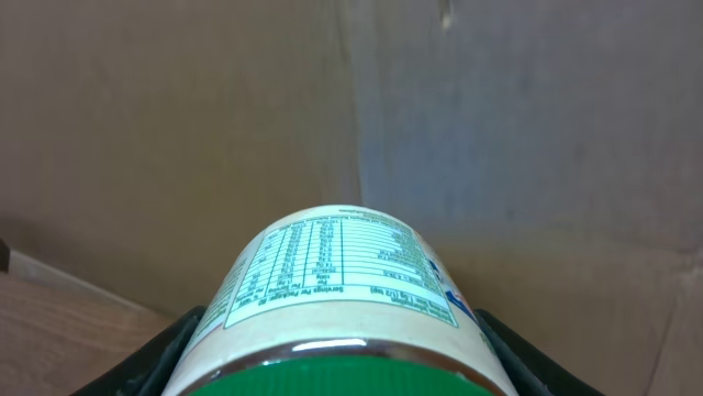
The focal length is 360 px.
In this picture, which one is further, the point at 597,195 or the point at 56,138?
the point at 56,138

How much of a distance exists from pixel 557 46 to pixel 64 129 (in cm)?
36.9

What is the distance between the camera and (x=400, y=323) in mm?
63

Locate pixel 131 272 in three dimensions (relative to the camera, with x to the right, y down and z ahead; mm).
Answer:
(-223, 78, 363)

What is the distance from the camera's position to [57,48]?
0.261 m

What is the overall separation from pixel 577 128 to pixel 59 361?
0.412 metres

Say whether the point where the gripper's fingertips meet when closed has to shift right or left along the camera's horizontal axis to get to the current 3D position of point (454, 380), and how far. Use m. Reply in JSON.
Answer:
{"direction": "right", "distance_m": 0.017}

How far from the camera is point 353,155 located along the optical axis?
186 mm

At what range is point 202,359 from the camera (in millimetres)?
63

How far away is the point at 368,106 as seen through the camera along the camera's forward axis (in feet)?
0.557

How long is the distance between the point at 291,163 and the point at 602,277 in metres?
0.165

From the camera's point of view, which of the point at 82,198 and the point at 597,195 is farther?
the point at 82,198

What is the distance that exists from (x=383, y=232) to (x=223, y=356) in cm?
4.8

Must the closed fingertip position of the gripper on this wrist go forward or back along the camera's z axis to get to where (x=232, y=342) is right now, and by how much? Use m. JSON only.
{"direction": "back", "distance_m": 0.032}

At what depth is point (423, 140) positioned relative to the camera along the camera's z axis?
0.166m

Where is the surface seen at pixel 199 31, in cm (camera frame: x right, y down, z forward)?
(-8.2, -9.0, 19.4)

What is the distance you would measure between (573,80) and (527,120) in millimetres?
21

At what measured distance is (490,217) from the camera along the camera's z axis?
0.170 m

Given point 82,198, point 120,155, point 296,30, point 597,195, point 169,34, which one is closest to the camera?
point 597,195

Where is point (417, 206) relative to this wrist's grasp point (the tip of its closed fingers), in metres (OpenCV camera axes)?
(0.036, -0.030, 0.088)

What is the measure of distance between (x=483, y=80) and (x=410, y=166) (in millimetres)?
51

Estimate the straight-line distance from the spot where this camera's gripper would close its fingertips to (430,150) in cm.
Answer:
10.0

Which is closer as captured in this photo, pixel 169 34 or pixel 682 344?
pixel 682 344

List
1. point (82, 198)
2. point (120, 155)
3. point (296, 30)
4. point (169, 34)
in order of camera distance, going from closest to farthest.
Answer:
point (296, 30) → point (169, 34) → point (120, 155) → point (82, 198)

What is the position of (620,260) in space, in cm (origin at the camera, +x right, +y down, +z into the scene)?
(11.9, 2.8, 15.5)

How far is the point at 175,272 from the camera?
1.047 ft

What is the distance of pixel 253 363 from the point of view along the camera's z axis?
0.190 feet
